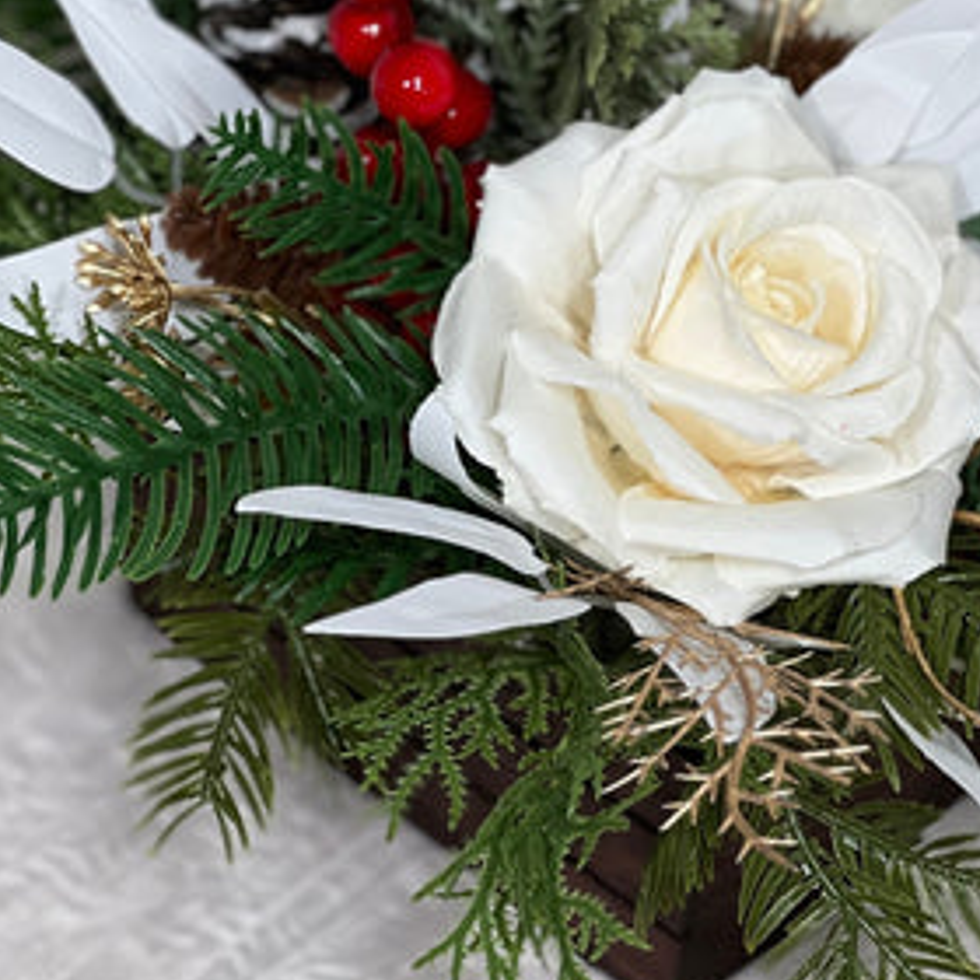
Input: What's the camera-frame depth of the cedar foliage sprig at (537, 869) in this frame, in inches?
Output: I'd estimate 23.3 in.
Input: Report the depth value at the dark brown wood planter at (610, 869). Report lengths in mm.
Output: 656 mm from the camera.
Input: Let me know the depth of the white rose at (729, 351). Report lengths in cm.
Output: The white rose at (729, 351) sits about 60.7 cm away.
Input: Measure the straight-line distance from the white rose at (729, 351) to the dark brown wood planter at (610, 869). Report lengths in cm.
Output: ~11.5 cm
